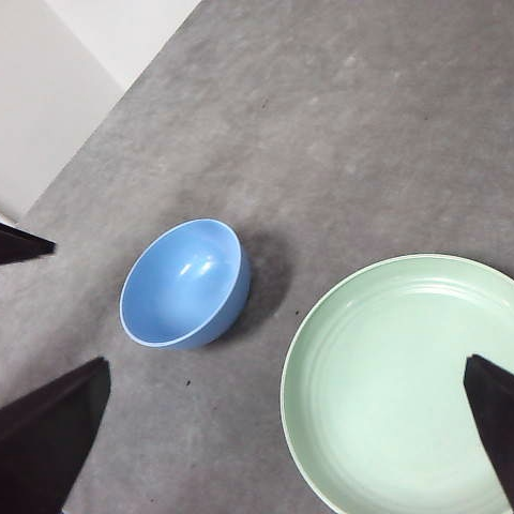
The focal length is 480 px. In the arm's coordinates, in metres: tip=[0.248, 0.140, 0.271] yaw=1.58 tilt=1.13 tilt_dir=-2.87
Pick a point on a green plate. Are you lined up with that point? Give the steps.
Green plate: pixel (427, 383)
Going straight down, the gripper lands: below the picture
Error right in the picture ≈ -0.011 m
Error up in the picture ≈ 0.098 m
Picture right, in the arm's axes = (cos(yaw), sin(yaw)) = (cos(1.58), sin(1.58)) = (-0.009, 1.000)
Picture up, in the arm's axes = (-sin(yaw), cos(yaw)) = (-1.000, -0.009)
Move = error right × picture right + error up × picture up = -0.011 × (-0.009, 1.000) + 0.098 × (-1.000, -0.009) = (-0.098, -0.012) m
New position = tip + move = (0.248, 0.140) + (-0.098, -0.012) = (0.150, 0.128) m
Length of the move = √((-0.098)² + (-0.012)²) = 0.099 m
Lined up (within 0.02 m)? 0.099 ≥ 0.02, so no
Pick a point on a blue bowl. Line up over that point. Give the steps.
Blue bowl: pixel (184, 283)
Going straight down, the gripper lands: below the picture
Error right in the picture ≈ -0.236 m
Error up in the picture ≈ 0.247 m
Picture right, in the arm's axes = (cos(yaw), sin(yaw)) = (cos(1.58), sin(1.58)) = (-0.009, 1.000)
Picture up, in the arm's axes = (-sin(yaw), cos(yaw)) = (-1.000, -0.009)
Move = error right × picture right + error up × picture up = -0.236 × (-0.009, 1.000) + 0.247 × (-1.000, -0.009) = (-0.245, -0.238) m
New position = tip + move = (0.248, 0.140) + (-0.245, -0.238) = (0.003, -0.098) m
Length of the move = √((-0.245)² + (-0.238)²) = 0.342 m
Lined up to begin with (within 0.02 m)? 0.342 ≥ 0.02, so no
